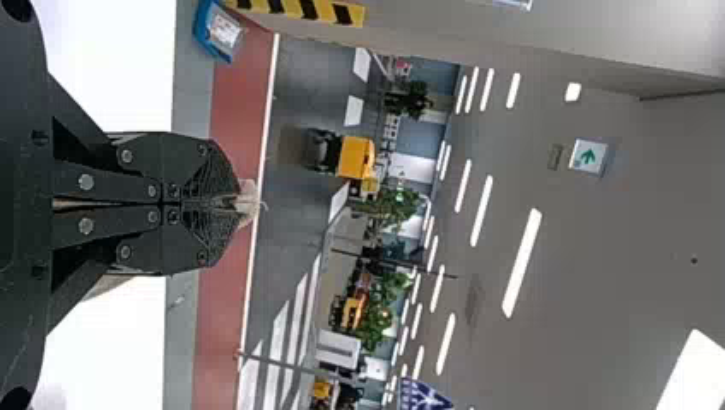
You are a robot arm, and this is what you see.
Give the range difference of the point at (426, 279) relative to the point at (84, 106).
1081 centimeters.
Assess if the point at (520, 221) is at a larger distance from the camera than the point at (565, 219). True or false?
True.
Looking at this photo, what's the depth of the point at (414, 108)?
1417 centimeters.
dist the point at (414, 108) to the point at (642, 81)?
1248 centimeters.
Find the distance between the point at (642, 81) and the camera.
205 centimeters.
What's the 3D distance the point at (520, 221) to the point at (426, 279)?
710 centimeters.
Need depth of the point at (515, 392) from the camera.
360 centimeters.
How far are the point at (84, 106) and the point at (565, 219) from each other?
360 centimeters.
